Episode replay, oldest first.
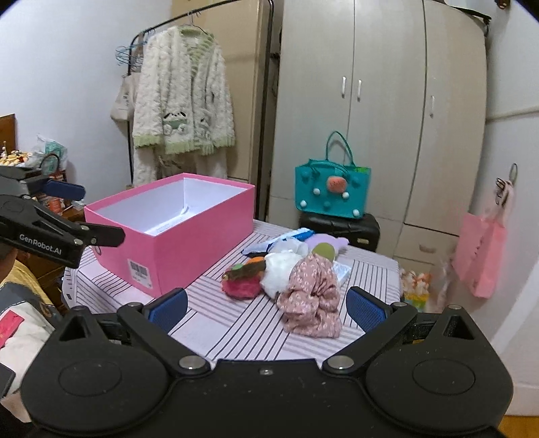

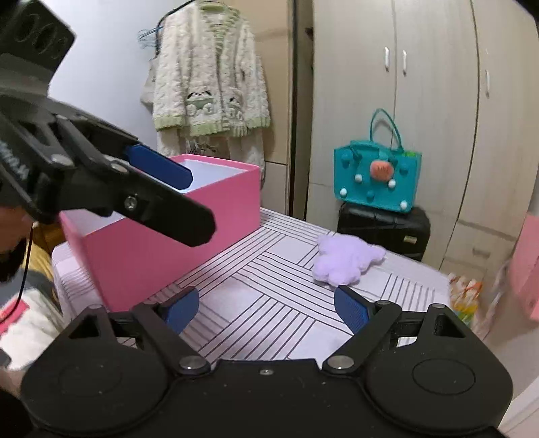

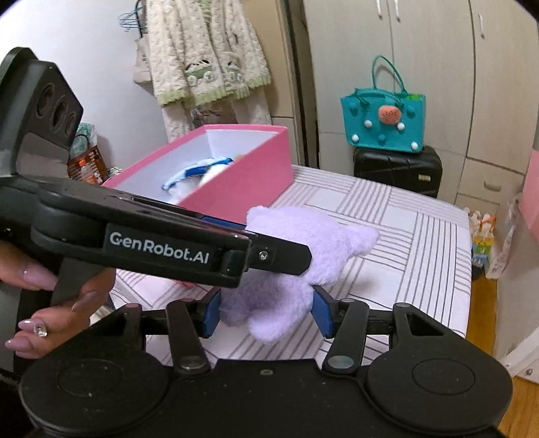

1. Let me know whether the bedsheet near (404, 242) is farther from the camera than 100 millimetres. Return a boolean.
True
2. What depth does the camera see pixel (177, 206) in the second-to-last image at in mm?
93
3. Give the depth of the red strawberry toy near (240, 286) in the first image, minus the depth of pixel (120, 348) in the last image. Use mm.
272
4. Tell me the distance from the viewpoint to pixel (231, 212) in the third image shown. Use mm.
324
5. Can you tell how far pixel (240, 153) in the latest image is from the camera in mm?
471
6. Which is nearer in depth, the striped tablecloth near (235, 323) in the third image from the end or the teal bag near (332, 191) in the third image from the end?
striped tablecloth
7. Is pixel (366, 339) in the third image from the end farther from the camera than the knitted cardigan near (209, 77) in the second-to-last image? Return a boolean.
False
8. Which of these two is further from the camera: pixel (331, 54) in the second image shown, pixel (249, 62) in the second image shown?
pixel (249, 62) in the second image shown
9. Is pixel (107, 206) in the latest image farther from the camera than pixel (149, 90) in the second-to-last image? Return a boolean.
False
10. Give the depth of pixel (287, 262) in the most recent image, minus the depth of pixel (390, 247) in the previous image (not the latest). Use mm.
-671
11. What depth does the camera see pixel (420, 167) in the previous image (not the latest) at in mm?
808
